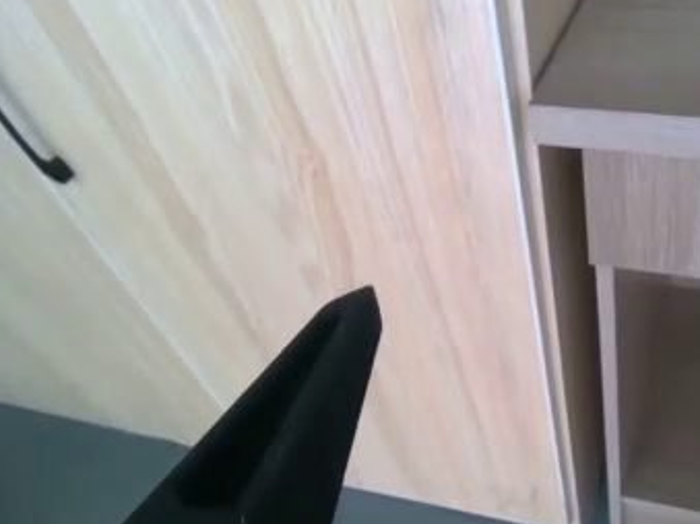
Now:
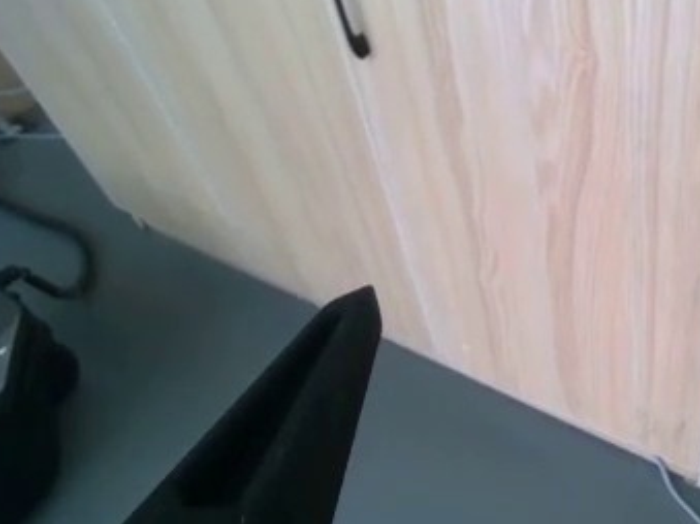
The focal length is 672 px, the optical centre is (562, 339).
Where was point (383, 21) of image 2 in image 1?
[76, 143]
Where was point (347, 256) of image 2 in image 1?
[139, 381]
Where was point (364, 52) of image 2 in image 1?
[65, 176]
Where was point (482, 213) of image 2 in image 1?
[260, 322]
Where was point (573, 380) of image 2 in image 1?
[413, 467]
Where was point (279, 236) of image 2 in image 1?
[53, 370]
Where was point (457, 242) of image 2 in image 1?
[245, 354]
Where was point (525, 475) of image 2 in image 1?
out of view
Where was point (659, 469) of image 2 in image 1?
out of view
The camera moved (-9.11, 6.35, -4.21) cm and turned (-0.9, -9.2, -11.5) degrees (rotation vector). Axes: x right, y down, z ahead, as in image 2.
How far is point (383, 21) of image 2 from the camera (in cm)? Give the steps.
Match in image 1: (76, 143)
Lens distortion: too large to triangulate
Estimated depth ≈ 61.7 cm
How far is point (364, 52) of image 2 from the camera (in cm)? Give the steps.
Match in image 1: (65, 176)
Lens distortion: too large to triangulate
Estimated depth ≈ 64.2 cm
